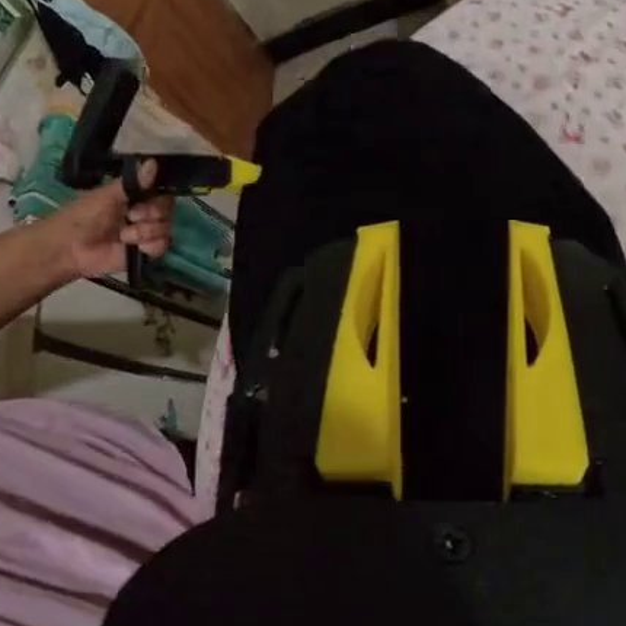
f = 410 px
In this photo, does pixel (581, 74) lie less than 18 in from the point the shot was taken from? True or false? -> True.
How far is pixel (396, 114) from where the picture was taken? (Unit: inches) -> 9.7 in.
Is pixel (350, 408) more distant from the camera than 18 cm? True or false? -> False.
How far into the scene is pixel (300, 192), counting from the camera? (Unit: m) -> 0.285 m.
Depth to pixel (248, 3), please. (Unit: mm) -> 1369 mm.
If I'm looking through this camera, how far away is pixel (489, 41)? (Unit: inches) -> 11.7 in.
